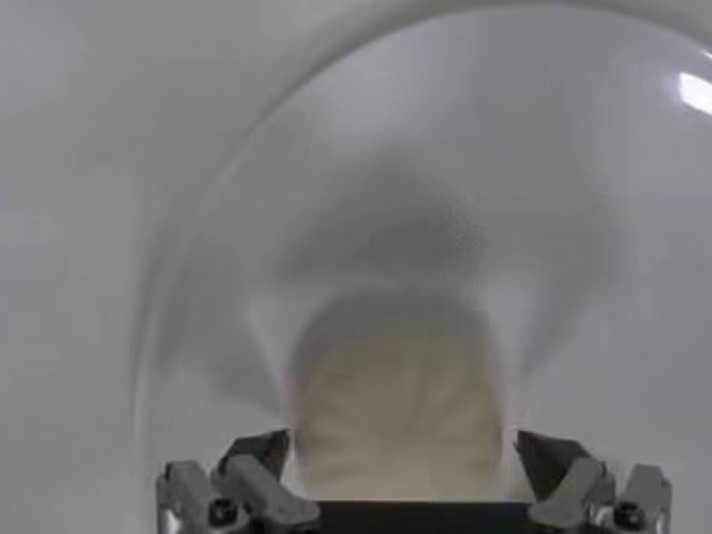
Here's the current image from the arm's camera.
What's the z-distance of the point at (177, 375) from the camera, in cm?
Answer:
24.0
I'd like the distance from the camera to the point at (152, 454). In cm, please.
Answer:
23.8
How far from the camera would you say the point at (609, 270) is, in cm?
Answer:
25.6
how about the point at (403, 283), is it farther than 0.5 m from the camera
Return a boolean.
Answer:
false
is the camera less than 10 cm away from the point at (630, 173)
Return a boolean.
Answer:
false
